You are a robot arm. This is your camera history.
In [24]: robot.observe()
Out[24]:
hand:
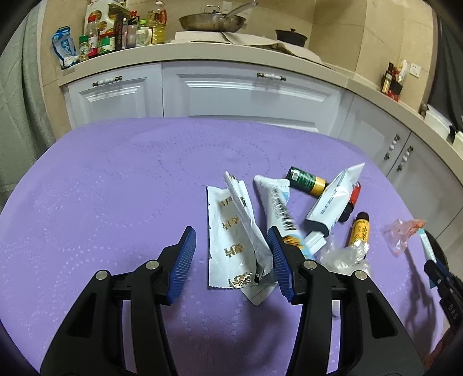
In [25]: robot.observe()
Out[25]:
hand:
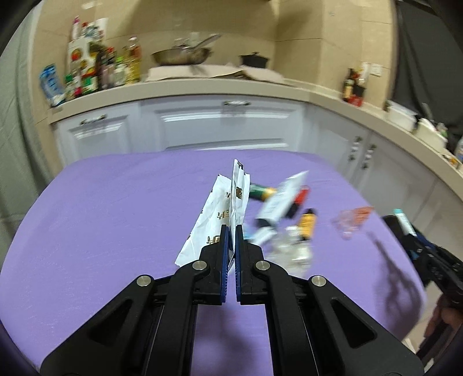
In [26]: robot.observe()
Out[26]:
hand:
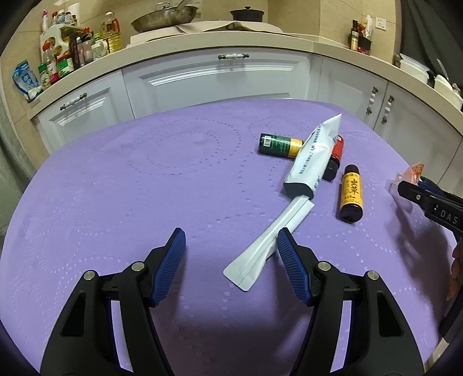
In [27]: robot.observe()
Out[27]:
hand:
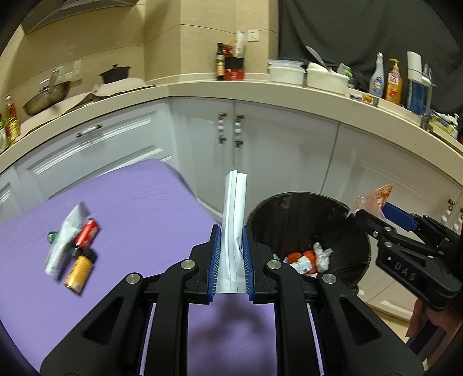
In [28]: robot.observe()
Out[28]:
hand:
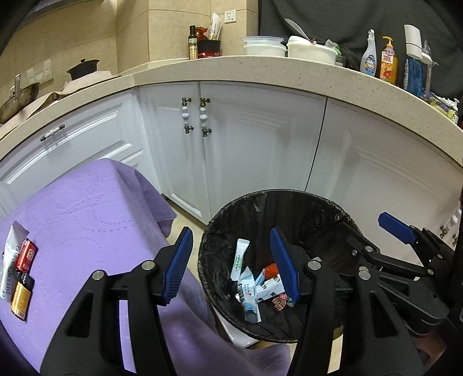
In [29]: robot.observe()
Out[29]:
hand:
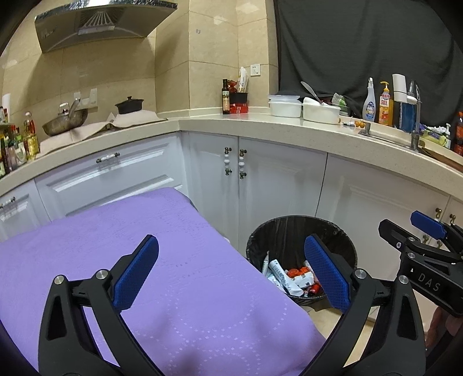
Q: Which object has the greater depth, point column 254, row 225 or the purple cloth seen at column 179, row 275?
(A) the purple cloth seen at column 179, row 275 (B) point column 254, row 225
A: B
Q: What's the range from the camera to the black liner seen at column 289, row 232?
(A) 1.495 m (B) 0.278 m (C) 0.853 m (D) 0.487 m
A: D
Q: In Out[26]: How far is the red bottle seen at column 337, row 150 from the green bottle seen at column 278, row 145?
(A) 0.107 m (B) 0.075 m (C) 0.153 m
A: B
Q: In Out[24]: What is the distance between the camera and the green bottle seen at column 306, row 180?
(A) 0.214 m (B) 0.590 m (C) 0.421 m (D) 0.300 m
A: A
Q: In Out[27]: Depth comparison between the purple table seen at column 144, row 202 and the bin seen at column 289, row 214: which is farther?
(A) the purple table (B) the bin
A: B
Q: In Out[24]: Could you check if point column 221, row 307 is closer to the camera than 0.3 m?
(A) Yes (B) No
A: A
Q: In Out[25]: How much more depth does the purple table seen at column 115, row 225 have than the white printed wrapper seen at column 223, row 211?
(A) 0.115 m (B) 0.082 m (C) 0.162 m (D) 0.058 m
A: D
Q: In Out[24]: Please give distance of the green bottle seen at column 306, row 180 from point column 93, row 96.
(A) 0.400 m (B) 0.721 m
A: B
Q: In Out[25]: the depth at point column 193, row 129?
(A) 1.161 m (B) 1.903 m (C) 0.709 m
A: C
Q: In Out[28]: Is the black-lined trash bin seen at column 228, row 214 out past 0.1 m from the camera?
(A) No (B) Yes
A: B
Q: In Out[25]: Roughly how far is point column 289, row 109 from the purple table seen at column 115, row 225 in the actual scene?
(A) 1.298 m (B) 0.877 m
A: B
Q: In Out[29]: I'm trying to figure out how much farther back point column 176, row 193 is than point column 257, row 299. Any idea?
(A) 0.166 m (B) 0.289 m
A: B
